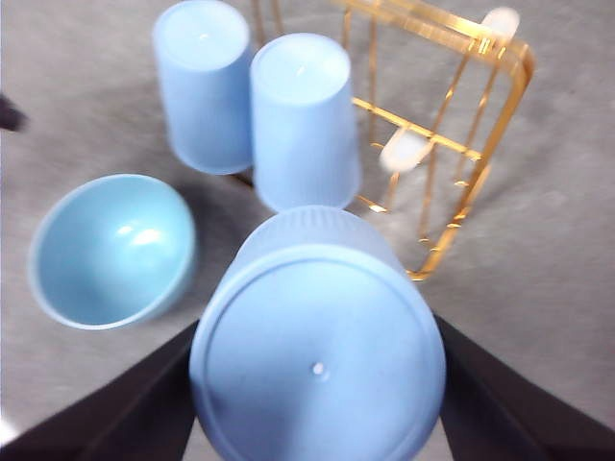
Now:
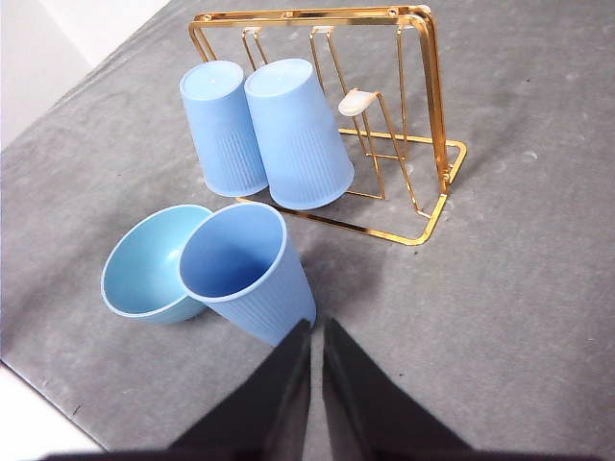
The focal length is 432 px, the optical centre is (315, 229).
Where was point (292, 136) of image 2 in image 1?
[305, 150]
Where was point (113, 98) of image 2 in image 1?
out of view
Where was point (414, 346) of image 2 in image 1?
hidden
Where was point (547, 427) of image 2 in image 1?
out of view
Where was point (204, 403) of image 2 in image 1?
hidden
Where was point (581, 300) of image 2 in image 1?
[570, 389]
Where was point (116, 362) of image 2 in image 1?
[46, 348]
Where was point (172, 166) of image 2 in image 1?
[122, 83]
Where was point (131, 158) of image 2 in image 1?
[65, 54]
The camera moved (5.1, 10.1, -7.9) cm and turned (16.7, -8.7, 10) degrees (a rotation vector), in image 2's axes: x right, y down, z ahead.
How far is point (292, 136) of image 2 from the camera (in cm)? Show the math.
Match in image 1: (305, 150)
Lens distortion: small
With the camera's turn undone = (305, 150) rotated by (-16.7, 8.7, -10) degrees = (368, 274)
Disparity in y = 274 − 136 = 138 px
Pixels from centre = 274 − 229 = 45 px
Depth = (focal length × move down − pixels from centre × move ahead) / disparity = (432 × 10.1 − 45 × (-7.9)) / 138 = (4363.2 − (-355.5)) / 138 = 4718.7 / 138 = 34.2 cm
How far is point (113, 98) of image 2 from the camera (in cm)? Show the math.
Match in image 1: out of view, so can't triangulate
Depth by eye ≈ 75.7 cm
